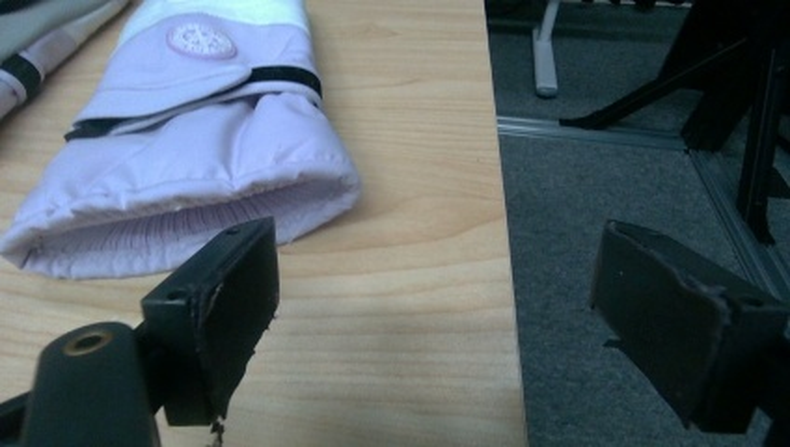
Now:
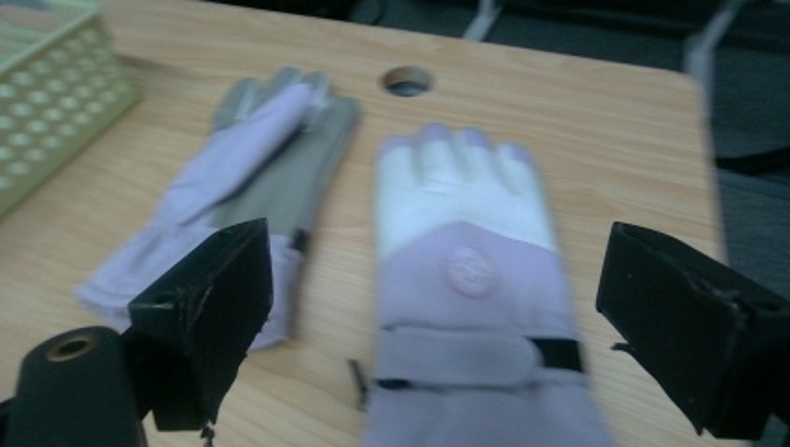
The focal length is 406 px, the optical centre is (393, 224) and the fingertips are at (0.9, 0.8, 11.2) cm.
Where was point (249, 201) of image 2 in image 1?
out of view
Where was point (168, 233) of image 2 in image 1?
out of view
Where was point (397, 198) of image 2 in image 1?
[140, 13]
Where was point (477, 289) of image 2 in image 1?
[206, 51]
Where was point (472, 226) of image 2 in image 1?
[212, 16]
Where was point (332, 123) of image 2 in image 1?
out of view
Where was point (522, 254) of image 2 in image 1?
[268, 31]
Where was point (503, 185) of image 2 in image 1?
out of view
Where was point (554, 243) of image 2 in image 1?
[304, 23]
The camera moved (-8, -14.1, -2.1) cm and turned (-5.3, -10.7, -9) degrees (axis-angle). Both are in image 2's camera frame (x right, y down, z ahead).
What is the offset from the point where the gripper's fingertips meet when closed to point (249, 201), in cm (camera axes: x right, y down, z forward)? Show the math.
In image 1: out of view, so can't triangulate
Depth ≈ 26.6 cm
Right of the camera = (x - centre x) * depth / focal length = (249 - 393) * 26.6 / 406 = -9.4 cm
Down from the camera = (y - centre y) * depth / focal length = (201 - 224) * 26.6 / 406 = -1.5 cm
From the fingertips = (right, down, depth) - fingertips = (-9.4, -1.5, 26.6) - (0.9, 0.8, 11.2) = (-10.3, -2.3, 15.4) cm
Between the fingers? no
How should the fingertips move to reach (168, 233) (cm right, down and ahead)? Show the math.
In image 1: out of view, so can't triangulate
Depth ≈ 24.5 cm
Right of the camera = (x - centre x) * depth / focal length = (168 - 393) * 24.5 / 406 = -13.6 cm
Down from the camera = (y - centre y) * depth / focal length = (233 - 224) * 24.5 / 406 = 0.5 cm
From the fingertips = (right, down, depth) - fingertips = (-13.6, 0.5, 24.5) - (0.9, 0.8, 11.2) = (-14.5, -0.3, 13.3) cm
Between the fingers? no
